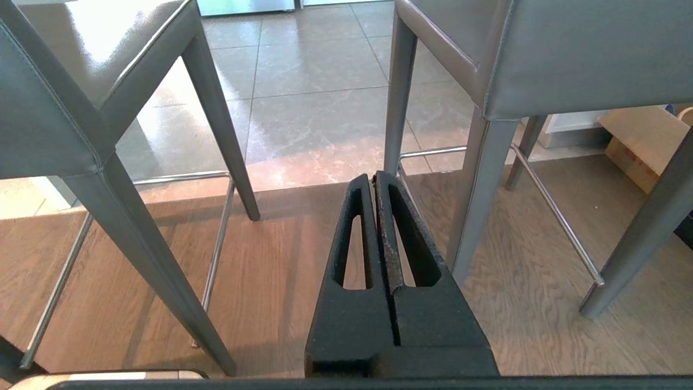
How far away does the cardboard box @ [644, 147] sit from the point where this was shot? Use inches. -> 37.0 inches
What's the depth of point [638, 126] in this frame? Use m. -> 0.977 meters
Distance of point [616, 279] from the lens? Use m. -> 0.679 meters
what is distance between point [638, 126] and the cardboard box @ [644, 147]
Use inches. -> 3.0 inches
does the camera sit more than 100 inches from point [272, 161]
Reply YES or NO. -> NO
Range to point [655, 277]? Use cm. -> 84.3 centimeters
